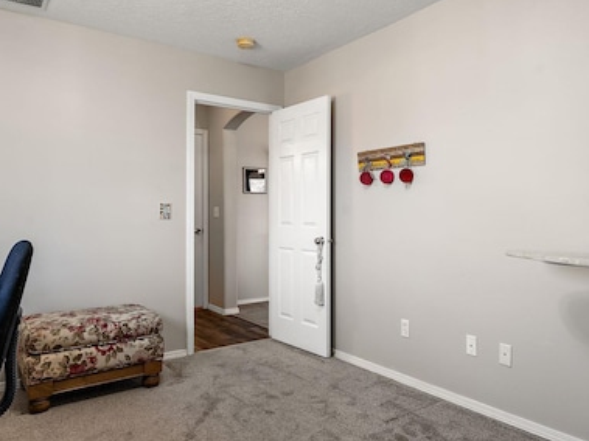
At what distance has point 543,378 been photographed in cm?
229

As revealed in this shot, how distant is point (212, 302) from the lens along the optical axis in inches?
217

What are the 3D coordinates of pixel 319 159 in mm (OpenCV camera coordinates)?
(204, -489, 3587)

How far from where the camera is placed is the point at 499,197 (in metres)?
2.46

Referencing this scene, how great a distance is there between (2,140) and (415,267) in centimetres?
280

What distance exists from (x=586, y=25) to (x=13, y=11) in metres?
3.39

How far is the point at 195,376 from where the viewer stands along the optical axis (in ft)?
10.7

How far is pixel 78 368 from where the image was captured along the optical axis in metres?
2.82

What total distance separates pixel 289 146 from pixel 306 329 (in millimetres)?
1536

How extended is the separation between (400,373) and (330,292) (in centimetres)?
81

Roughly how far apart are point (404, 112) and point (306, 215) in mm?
1167

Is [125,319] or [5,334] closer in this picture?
[5,334]

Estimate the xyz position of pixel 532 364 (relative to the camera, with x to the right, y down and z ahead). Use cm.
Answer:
(124, 74, 233)

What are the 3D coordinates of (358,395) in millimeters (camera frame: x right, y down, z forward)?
(403, 1081, 2869)

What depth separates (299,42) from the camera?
11.4 ft

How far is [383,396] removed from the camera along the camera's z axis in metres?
2.84

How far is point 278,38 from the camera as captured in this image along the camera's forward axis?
340cm

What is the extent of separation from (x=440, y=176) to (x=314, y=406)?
157 cm

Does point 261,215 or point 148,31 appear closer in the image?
point 148,31

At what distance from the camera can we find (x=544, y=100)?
7.36ft

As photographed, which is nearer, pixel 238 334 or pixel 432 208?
pixel 432 208

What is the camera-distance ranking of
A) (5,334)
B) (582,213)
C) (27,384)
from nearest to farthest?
1. (5,334)
2. (582,213)
3. (27,384)

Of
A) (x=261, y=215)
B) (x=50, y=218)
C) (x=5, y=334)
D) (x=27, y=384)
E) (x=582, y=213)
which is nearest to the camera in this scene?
(x=5, y=334)
